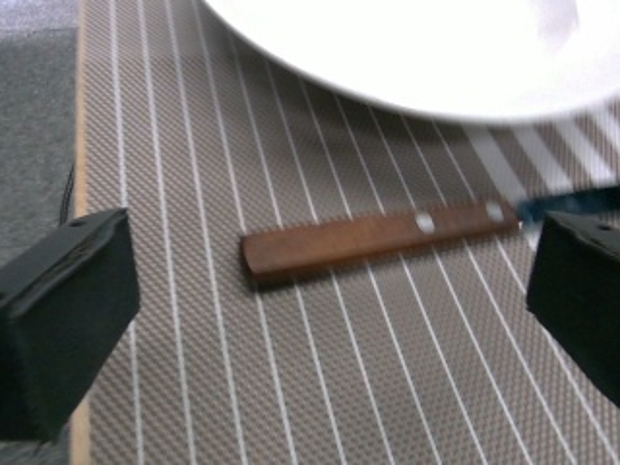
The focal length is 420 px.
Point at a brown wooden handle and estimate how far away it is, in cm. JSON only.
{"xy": [295, 252], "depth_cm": 13.4}
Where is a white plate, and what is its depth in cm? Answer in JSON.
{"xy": [464, 61], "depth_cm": 19.3}
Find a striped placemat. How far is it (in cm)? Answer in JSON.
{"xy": [386, 363], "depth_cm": 12.6}
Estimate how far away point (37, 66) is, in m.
1.001
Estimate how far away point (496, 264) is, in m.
0.148
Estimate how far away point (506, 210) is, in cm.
15.9
